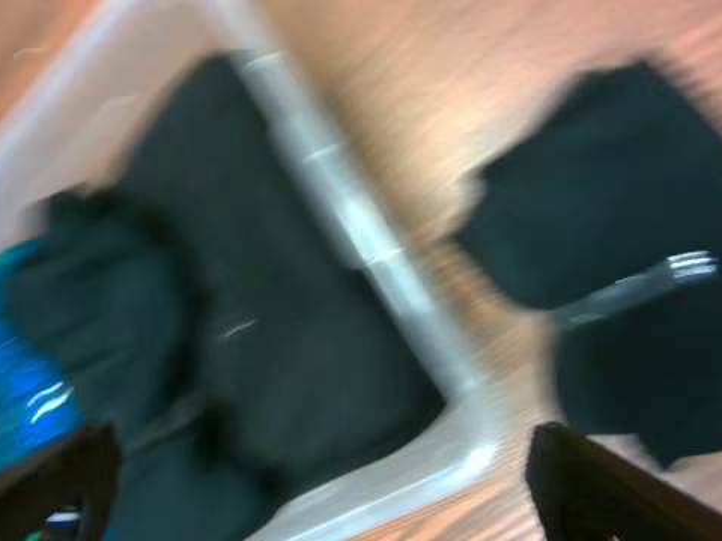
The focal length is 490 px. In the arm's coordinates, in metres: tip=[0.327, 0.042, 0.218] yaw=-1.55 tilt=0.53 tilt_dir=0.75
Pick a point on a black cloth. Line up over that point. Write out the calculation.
Black cloth: pixel (624, 188)
Going straight down, the gripper lands at: (421, 346)
Error right in the picture ≈ 0.088 m
Error up in the picture ≈ 0.072 m
Picture right, in the arm's axes = (cos(yaw), sin(yaw)) = (cos(-1.55), sin(-1.55)) = (0.021, -1.000)
Picture up, in the arm's axes = (-sin(yaw), cos(yaw)) = (1.000, 0.021)
Move = error right · picture right + error up · picture up = 0.088 · (0.021, -1.000) + 0.072 · (1.000, 0.021) = (0.074, -0.086) m
Goal = tip + move = (0.327, 0.042) + (0.074, -0.086) = (0.401, -0.044) m
Length of the move = √(0.074² + (-0.086)²) = 0.113 m
Already lined up (within 0.02 m)? 0.113 ≥ 0.02, so no
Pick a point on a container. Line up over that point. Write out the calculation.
Container: pixel (60, 137)
Going straight down, the gripper lands at: (421, 346)
Error right in the picture ≈ -0.224 m
Error up in the picture ≈ 0.106 m
Picture right, in the arm's axes = (cos(yaw), sin(yaw)) = (cos(-1.55), sin(-1.55)) = (0.021, -1.000)
Picture up, in the arm's axes = (-sin(yaw), cos(yaw)) = (1.000, 0.021)
Move = error right · picture right + error up · picture up = -0.224 · (0.021, -1.000) + 0.106 · (1.000, 0.021) = (0.101, 0.226) m
Goal = tip + move = (0.327, 0.042) + (0.101, 0.226) = (0.428, 0.268) m
Length of the move = √(0.101² + 0.226²) = 0.248 m
Already lined up (within 0.02 m)? 0.248 ≥ 0.02, so no
